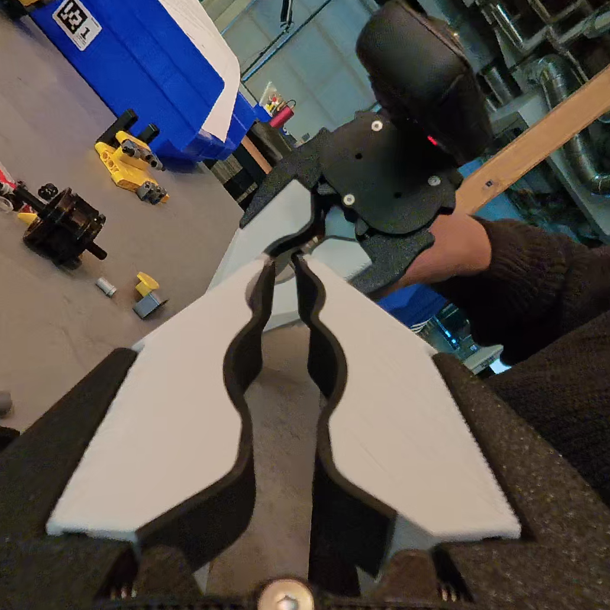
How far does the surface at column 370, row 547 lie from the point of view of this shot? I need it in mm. around 71 millimeters
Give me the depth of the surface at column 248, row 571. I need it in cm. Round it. around 19 centimeters
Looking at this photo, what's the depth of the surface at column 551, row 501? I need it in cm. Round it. around 7 centimeters
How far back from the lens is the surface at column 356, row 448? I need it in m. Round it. around 0.08 meters
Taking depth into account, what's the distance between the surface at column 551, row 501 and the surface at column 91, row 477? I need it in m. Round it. around 0.07 meters
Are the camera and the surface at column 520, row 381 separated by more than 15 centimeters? yes
